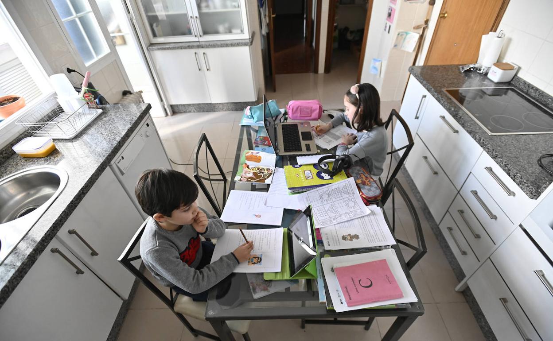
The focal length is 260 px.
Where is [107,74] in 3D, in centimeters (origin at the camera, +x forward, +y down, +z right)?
(238, -89, -155)

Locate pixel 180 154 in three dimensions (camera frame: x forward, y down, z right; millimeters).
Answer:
(2824, -172, -1055)

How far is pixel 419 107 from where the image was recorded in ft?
6.72

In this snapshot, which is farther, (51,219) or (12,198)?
(12,198)

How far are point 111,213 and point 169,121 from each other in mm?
2182

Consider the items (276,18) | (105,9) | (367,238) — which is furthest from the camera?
(276,18)

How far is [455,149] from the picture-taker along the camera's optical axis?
164cm

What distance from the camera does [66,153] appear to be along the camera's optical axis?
1462 mm

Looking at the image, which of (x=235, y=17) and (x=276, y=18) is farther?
(x=276, y=18)

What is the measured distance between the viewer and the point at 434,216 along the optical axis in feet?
6.25

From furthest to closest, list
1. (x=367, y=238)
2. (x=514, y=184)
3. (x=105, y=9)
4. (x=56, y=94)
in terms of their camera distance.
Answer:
(x=105, y=9)
(x=56, y=94)
(x=514, y=184)
(x=367, y=238)

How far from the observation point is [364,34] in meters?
3.29

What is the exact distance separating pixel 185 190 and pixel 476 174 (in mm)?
1561

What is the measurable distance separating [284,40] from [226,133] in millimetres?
3697

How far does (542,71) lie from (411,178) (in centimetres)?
105

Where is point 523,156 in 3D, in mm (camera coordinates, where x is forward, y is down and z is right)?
(1257, -70, 1204)

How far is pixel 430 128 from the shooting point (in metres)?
1.91

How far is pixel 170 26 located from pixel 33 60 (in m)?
1.78

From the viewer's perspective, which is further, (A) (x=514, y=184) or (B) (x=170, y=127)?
(B) (x=170, y=127)

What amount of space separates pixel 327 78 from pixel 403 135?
227cm

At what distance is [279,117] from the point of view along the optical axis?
1812mm

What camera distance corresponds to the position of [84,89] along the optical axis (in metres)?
1.76

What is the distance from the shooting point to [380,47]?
10.8ft
